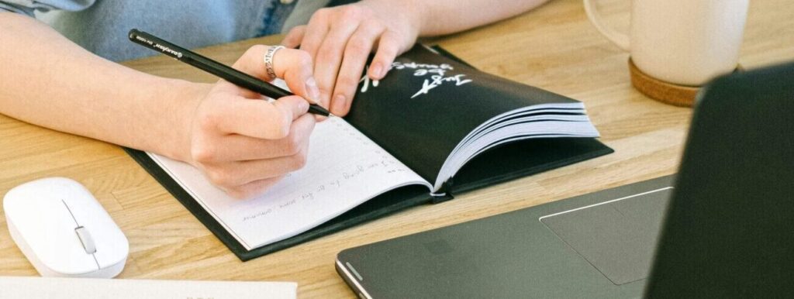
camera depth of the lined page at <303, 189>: 913 mm
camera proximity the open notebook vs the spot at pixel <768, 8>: The open notebook
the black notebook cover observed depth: 909 mm
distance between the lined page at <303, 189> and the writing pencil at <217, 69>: 94 mm
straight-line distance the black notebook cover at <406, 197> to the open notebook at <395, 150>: 53 mm
